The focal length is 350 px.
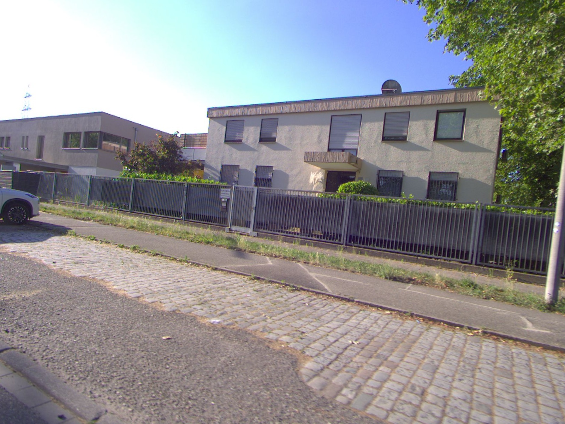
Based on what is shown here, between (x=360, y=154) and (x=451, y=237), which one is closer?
(x=451, y=237)

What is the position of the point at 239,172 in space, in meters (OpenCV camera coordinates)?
(-2.68, -2.37, 21.79)

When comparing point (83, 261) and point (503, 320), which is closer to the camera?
point (503, 320)

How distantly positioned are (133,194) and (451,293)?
672 inches

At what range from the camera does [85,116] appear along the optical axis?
3082cm

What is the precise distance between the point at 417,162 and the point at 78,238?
14.1 m

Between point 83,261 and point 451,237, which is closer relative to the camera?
point 83,261

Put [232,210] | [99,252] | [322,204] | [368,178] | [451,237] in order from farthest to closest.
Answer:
1. [368,178]
2. [232,210]
3. [322,204]
4. [451,237]
5. [99,252]

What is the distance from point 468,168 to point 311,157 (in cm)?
697

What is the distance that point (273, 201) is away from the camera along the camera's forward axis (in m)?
14.6

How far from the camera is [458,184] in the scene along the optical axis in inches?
609

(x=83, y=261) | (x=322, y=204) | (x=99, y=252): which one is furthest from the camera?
(x=322, y=204)

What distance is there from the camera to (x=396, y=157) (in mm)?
16955

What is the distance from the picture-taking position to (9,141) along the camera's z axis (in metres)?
39.1

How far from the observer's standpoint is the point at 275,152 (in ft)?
67.3

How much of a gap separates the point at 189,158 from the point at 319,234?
50.3ft

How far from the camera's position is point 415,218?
11.7 metres

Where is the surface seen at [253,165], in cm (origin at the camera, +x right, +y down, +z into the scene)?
(-176, -273, 2129)

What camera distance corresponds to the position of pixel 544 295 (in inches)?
300

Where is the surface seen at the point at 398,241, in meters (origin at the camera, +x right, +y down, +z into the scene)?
(3.97, 0.96, 11.95)

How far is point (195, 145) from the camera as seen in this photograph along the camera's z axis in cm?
2673

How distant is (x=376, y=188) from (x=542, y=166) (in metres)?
18.4

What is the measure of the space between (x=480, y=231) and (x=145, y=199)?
15700 mm
